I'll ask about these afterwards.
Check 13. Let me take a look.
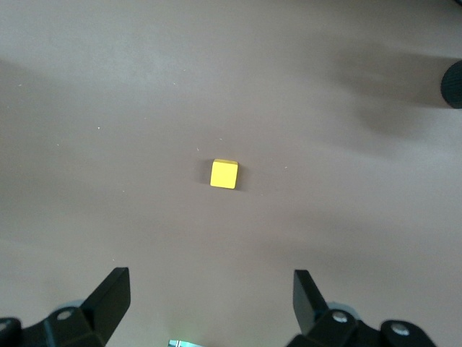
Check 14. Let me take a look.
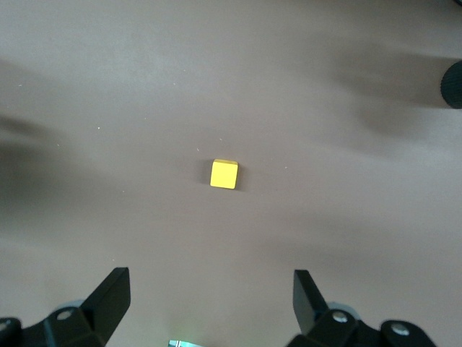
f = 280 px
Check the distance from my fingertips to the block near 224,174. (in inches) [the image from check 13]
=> 15.7
